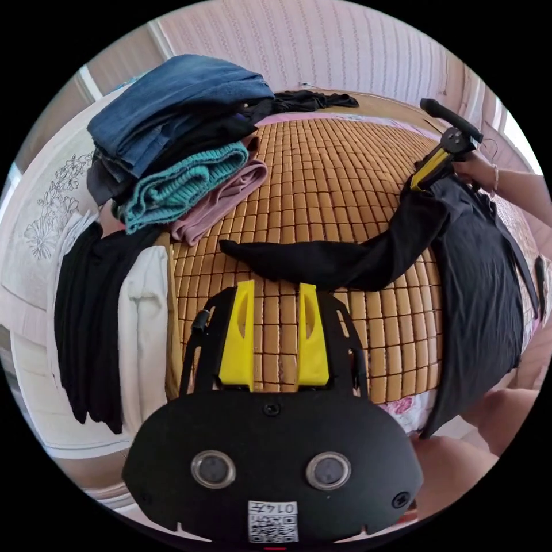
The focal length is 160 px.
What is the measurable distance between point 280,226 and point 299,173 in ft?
0.53

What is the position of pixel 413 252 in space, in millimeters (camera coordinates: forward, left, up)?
(214, -226, 48)

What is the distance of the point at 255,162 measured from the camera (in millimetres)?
293

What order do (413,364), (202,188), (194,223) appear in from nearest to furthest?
(413,364) → (202,188) → (194,223)

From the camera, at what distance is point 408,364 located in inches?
6.69

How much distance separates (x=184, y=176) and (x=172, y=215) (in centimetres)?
7.3

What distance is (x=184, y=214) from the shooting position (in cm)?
29.5

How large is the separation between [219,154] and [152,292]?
0.23 m

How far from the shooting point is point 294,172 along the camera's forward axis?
0.33m

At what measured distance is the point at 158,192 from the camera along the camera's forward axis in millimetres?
196

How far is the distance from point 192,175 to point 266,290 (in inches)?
8.50

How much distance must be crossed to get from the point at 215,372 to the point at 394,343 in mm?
234

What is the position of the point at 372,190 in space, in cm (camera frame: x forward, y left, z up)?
(28.0, -20.0, 19.4)

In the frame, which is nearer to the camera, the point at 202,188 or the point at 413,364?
the point at 413,364

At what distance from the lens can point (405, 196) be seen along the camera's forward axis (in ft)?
0.82

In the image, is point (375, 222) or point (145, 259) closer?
point (145, 259)

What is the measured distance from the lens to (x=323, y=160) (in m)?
0.33

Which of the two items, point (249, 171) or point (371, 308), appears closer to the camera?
point (371, 308)

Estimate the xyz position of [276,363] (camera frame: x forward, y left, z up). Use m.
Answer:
(0.212, 0.002, -0.115)

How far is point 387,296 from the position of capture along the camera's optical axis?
0.21 metres

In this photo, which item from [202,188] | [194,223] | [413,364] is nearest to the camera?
[413,364]

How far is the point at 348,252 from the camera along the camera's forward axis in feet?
0.75

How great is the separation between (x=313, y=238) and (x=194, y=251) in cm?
23.3
